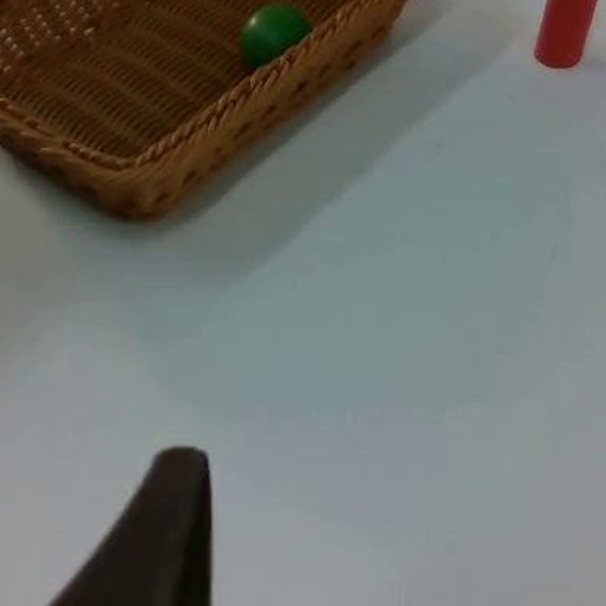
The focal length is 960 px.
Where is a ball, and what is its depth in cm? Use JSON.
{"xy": [276, 33], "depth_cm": 55.8}
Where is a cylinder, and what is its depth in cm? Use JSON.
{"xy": [569, 11], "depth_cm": 57.8}
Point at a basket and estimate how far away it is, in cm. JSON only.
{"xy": [153, 186], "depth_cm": 48.0}
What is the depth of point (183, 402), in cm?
44.9
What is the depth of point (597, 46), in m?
0.622
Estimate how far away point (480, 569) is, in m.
0.394
